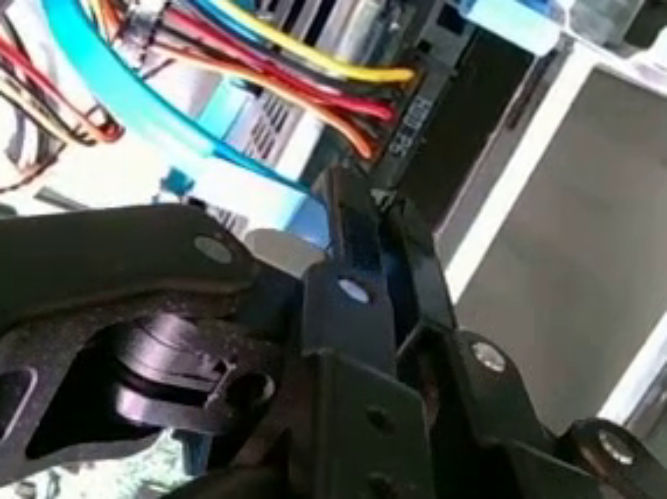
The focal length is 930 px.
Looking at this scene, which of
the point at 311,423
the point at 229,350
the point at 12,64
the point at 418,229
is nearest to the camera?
the point at 311,423

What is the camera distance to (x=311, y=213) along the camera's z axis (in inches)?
6.10

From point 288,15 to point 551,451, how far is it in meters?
0.146

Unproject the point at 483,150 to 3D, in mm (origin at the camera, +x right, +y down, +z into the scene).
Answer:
(28, -18, 176)

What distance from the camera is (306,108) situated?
164 millimetres

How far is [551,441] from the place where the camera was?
0.401 ft

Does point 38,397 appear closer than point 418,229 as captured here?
Yes

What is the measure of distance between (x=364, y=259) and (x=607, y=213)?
0.128 m

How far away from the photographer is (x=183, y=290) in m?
0.105

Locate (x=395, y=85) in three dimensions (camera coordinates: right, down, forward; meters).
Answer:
(0.011, -0.028, 0.162)

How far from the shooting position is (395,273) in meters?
0.146

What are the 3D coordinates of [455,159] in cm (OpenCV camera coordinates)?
(2.3, -1.7, 17.5)

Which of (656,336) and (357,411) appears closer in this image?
(357,411)

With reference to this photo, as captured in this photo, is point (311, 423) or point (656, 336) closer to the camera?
point (311, 423)

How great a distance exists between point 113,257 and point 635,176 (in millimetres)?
175

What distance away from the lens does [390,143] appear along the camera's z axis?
0.162 metres

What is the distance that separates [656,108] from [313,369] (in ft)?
0.574

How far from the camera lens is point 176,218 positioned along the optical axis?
0.117 m

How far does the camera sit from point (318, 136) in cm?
17.5

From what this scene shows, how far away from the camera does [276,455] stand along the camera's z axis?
0.310ft

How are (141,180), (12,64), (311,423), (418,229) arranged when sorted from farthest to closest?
(141,180) → (12,64) → (418,229) → (311,423)

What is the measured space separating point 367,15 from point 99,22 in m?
0.047

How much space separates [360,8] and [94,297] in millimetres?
92
